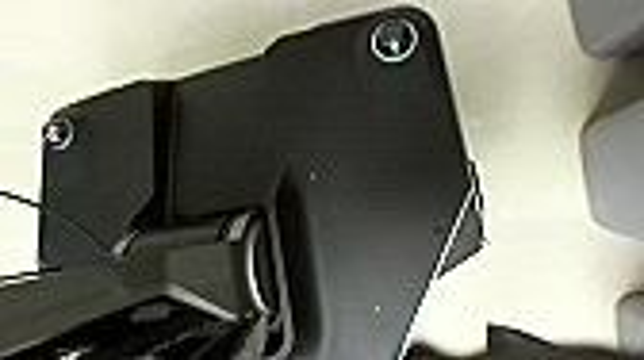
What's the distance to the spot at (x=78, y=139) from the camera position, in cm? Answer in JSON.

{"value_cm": 55.3}

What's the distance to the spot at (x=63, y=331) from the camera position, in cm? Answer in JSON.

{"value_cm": 20.0}

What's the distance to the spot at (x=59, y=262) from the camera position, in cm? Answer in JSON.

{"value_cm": 52.9}

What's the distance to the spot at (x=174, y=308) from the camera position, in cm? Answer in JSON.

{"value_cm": 30.0}

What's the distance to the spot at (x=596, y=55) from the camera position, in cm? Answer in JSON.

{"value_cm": 60.2}

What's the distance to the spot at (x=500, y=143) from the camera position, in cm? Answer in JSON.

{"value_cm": 64.2}

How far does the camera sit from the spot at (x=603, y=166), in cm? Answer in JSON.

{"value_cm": 54.4}

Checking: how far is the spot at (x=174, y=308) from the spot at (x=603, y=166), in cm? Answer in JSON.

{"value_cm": 63.5}

